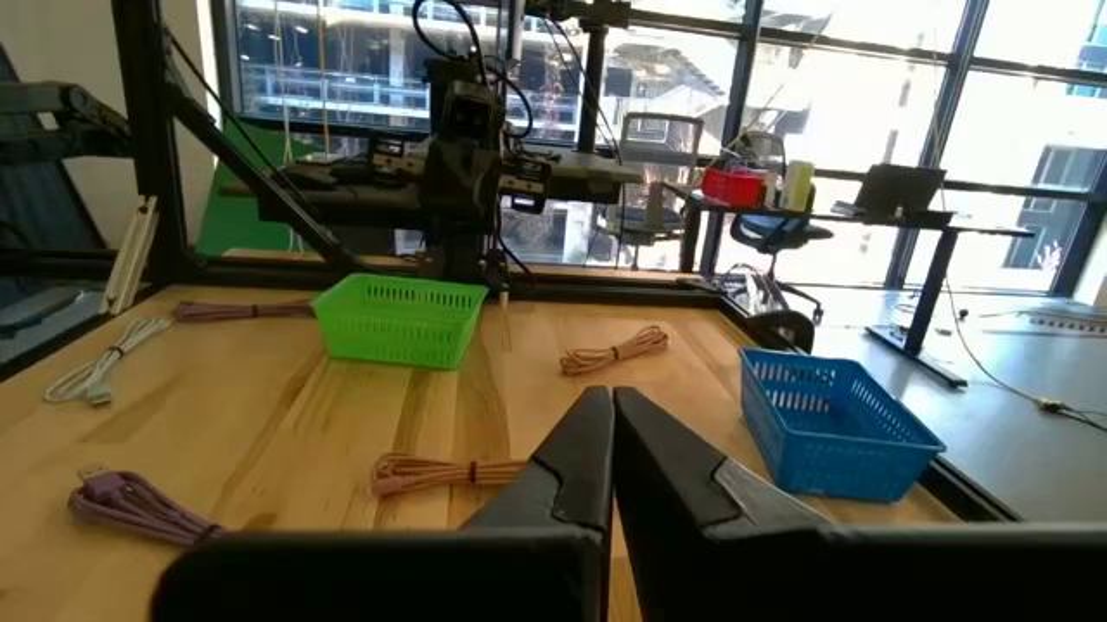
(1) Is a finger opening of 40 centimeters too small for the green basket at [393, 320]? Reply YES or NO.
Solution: NO
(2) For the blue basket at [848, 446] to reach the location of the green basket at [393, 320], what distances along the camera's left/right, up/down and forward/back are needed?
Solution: left: 35.5 centimeters; up: 8.4 centimeters; forward: 14.8 centimeters
